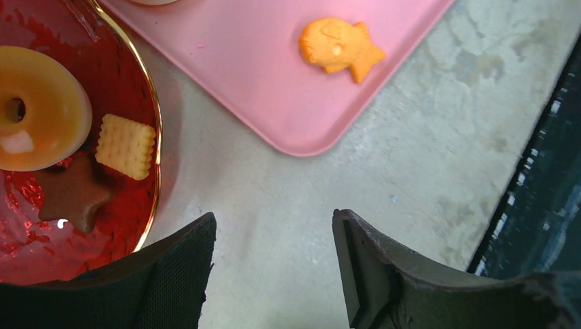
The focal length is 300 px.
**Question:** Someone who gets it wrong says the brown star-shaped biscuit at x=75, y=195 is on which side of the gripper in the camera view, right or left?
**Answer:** Right

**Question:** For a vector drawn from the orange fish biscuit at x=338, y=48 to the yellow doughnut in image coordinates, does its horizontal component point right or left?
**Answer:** Left

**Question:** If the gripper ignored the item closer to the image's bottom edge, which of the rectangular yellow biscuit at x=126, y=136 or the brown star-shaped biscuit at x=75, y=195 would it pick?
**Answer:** The rectangular yellow biscuit

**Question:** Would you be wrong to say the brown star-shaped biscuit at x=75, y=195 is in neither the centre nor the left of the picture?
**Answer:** Yes

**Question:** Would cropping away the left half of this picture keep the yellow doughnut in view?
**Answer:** No

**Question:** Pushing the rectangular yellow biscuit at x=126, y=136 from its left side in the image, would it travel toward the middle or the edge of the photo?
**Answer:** The middle

